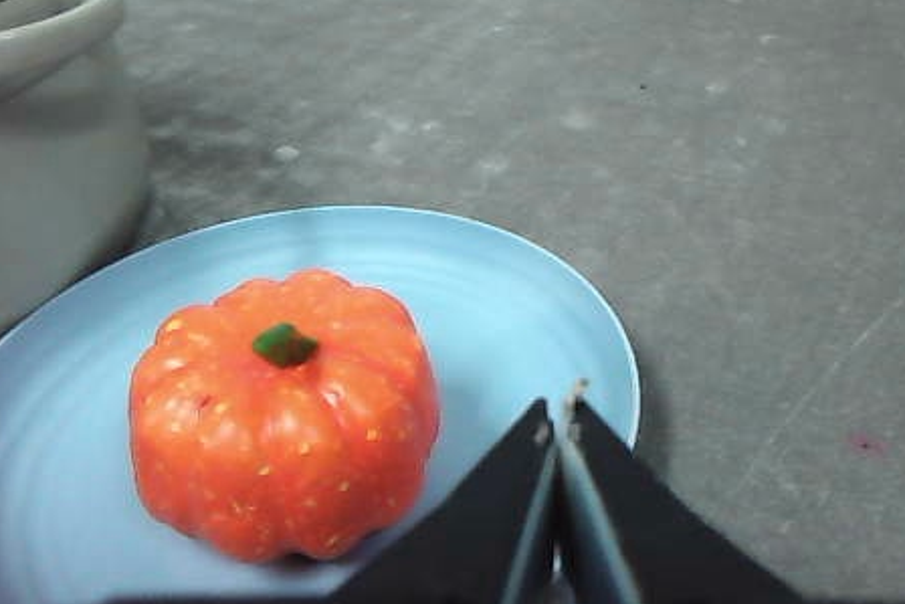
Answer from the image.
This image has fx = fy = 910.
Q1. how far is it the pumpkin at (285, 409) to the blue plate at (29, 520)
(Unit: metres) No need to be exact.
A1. ~0.10 m

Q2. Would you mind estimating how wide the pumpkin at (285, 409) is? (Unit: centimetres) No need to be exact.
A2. ~8 cm

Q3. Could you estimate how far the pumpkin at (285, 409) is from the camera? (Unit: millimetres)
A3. ~221 mm

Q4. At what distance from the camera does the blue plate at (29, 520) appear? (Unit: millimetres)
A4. ~255 mm

